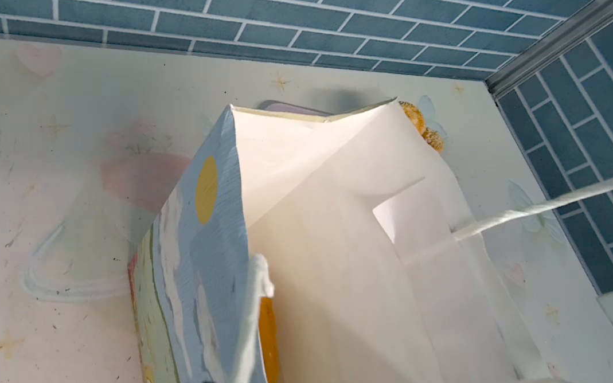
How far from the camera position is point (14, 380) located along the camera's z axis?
0.931ft

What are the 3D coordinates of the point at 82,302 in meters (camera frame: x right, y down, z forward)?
(-0.214, 0.102, 0.334)

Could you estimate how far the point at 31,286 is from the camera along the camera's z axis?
1.029 feet

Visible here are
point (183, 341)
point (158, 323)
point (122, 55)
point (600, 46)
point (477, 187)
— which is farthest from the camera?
point (600, 46)

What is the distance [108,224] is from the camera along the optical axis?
1.225 feet

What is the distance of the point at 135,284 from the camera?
13.44 inches

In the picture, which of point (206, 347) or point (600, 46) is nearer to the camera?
point (206, 347)

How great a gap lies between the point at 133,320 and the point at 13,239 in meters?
0.14

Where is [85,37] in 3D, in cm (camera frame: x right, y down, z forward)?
(-28.5, -18.7, 43.9)

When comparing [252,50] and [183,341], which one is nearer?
[183,341]

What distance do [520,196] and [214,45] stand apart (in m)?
0.58

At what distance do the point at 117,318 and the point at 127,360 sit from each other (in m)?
0.04

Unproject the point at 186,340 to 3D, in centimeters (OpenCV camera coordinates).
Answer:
(-6.5, 7.6, 20.2)

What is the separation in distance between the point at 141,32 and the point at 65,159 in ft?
0.65

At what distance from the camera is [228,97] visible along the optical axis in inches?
20.51

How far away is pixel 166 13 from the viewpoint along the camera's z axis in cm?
45.9

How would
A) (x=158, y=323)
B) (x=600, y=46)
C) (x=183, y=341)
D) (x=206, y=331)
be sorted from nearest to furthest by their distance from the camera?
1. (x=206, y=331)
2. (x=183, y=341)
3. (x=158, y=323)
4. (x=600, y=46)

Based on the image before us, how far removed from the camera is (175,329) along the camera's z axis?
0.715 feet

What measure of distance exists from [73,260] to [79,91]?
0.20 m

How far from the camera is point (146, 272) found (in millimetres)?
293

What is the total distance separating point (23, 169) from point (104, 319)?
17.1 centimetres

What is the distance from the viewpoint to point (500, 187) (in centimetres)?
77.2

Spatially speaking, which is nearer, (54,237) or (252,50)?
(54,237)
